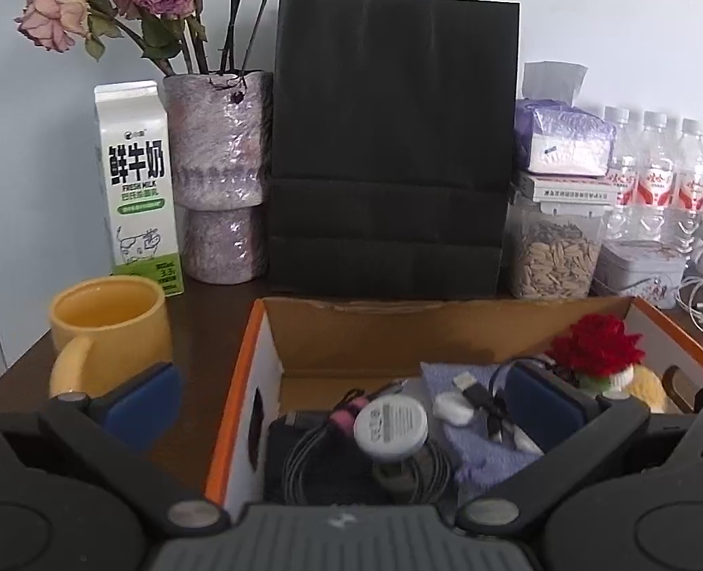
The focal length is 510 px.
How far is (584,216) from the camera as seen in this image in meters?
0.502

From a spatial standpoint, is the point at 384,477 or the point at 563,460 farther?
the point at 384,477

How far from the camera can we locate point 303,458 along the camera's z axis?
0.272 m

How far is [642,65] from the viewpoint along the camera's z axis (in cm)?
54.7

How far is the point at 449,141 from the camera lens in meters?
0.502

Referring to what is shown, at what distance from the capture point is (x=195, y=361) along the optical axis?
43.1 centimetres

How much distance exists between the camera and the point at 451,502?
0.237 meters

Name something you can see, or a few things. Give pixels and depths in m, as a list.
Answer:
- black bag (393,139): 0.509 m

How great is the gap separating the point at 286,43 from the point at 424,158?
186 mm

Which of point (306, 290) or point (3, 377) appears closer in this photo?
point (3, 377)

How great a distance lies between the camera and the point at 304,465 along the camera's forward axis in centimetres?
26.9

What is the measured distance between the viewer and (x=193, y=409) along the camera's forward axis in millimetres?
369

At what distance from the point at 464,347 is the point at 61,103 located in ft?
2.045

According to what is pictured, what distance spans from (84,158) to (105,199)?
0.228 metres

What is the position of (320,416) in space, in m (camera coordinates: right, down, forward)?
(-0.020, 0.085, 0.324)

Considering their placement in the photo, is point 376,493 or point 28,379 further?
point 28,379

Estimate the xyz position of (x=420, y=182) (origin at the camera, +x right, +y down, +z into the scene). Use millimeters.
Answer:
(73, -108, 521)

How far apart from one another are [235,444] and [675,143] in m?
0.645
